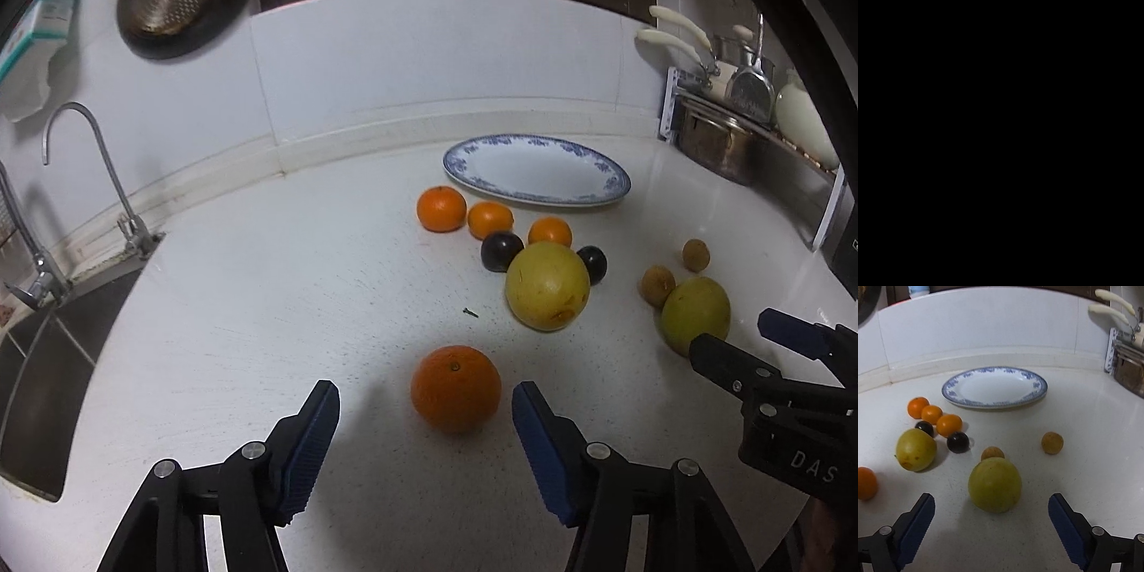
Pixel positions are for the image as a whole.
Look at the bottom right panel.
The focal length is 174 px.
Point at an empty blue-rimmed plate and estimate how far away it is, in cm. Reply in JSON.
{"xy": [1042, 384], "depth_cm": 33.4}
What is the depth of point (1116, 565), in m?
0.098
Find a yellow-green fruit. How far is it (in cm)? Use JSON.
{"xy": [995, 484], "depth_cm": 13.3}
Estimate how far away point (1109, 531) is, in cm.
12.5
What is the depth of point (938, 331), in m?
0.383
